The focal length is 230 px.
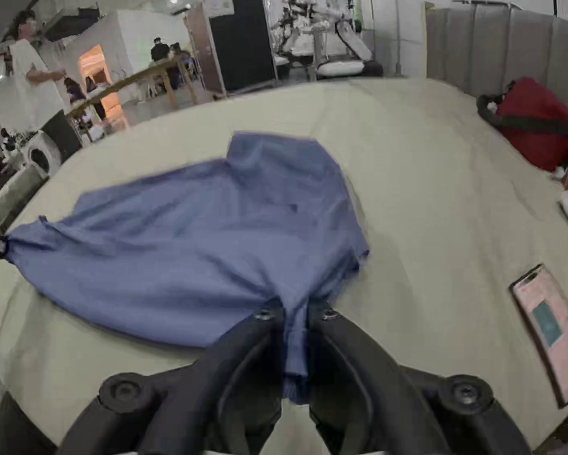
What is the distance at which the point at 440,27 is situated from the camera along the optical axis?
1.646 ft

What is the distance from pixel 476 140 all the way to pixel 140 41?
7901 millimetres

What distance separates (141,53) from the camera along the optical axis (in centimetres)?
446.8

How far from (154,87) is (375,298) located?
7.020 metres

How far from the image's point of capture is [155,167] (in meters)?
0.492

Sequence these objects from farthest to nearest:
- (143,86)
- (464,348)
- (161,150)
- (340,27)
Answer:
(143,86), (340,27), (161,150), (464,348)

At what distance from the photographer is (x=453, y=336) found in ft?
0.514

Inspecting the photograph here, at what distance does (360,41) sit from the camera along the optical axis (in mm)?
1676

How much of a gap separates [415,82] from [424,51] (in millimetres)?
221

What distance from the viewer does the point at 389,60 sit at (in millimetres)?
2431

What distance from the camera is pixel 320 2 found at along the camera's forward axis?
1.353m

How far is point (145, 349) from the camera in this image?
18.9 centimetres

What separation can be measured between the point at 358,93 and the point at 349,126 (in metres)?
0.304

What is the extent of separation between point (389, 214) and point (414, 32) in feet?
9.791

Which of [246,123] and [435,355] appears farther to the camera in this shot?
[246,123]

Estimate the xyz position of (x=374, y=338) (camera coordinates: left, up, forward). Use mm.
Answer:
(-78, -99, 178)

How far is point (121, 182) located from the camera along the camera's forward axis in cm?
47.6

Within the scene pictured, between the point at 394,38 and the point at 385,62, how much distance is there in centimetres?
45.6

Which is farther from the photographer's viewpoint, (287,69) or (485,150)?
(287,69)

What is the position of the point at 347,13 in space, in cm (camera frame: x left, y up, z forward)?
(-56.9, 195.3, 141.2)

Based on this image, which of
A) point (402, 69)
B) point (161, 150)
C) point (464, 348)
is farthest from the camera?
point (402, 69)

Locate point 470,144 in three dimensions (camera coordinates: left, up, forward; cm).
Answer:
(-38.2, 16.0, 34.1)

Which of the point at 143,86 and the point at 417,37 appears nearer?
the point at 417,37
